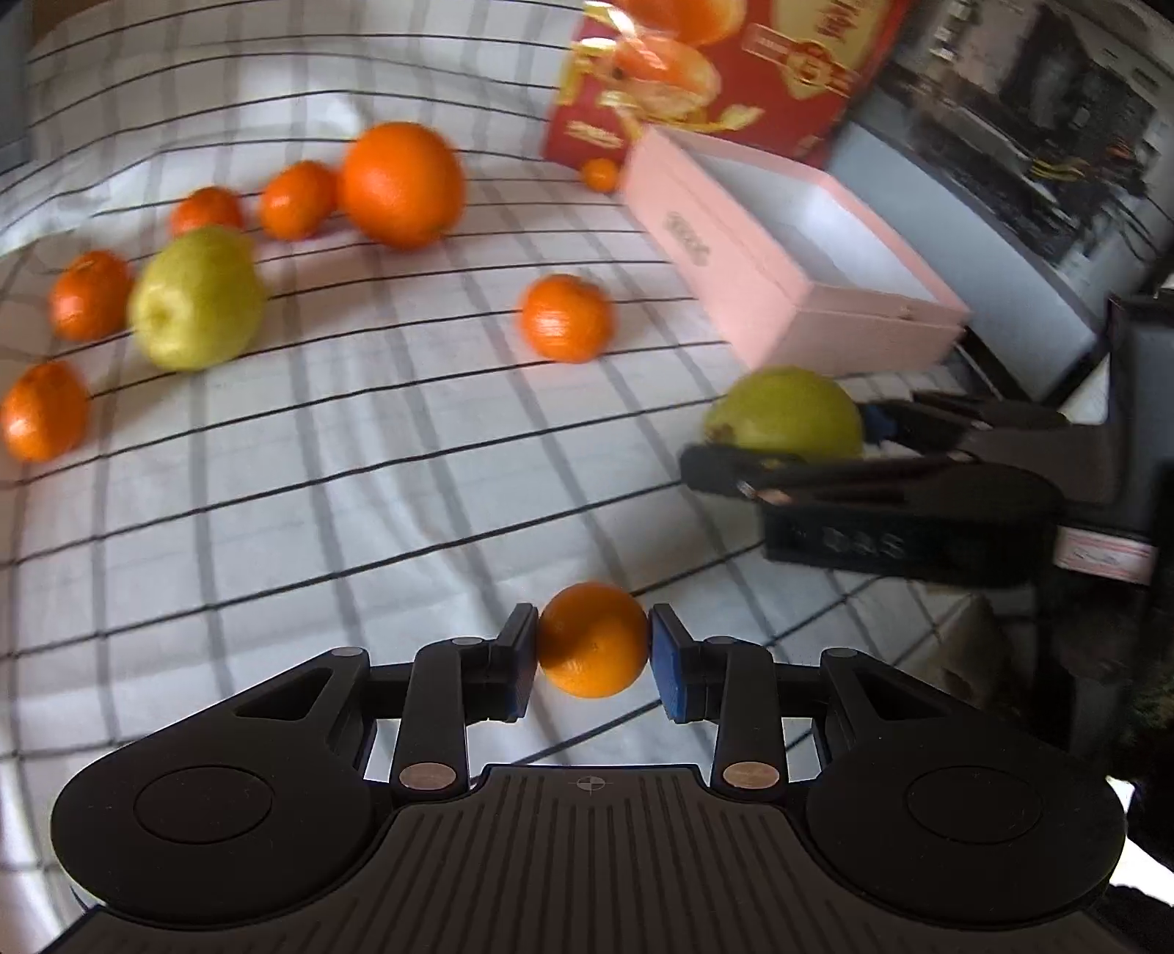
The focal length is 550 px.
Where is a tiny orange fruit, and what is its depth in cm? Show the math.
Location: (593, 630)
Endpoints: (592, 582), (592, 697)
Size in pixels = 697 - 582 = 115 px
Real size ≈ 2.9 cm
Distance from the camera = focal length * real size / size in pixels = 550 * 2.9 / 115 = 13.9 cm
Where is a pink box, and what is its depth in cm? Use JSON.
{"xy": [800, 276], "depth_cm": 24.5}
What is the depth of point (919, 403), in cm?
19.1
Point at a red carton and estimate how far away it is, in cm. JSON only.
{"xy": [764, 74], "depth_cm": 32.2}
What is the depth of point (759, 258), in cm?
26.4
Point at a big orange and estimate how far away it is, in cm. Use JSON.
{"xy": [401, 180], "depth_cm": 23.3}
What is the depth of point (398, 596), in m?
0.172
